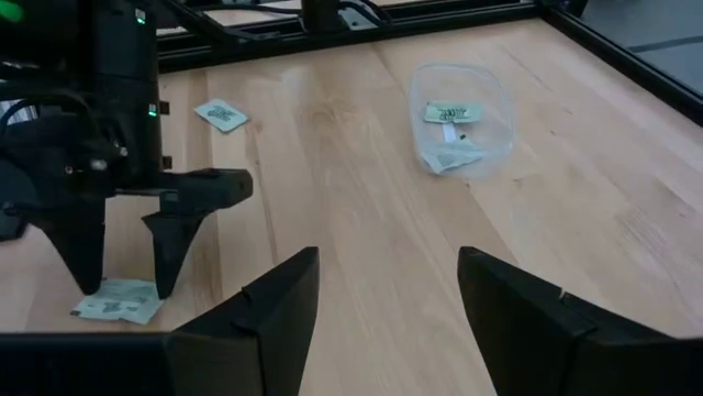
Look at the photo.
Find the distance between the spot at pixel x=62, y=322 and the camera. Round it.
It's about 0.26 meters away.
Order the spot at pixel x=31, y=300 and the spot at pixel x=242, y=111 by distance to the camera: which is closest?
Pretty sure it's the spot at pixel x=31, y=300.
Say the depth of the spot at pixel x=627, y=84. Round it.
Roughly 0.46 meters.
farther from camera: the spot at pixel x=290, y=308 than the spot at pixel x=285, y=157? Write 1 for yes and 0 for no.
0
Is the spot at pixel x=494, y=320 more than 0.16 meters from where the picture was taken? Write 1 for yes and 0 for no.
0
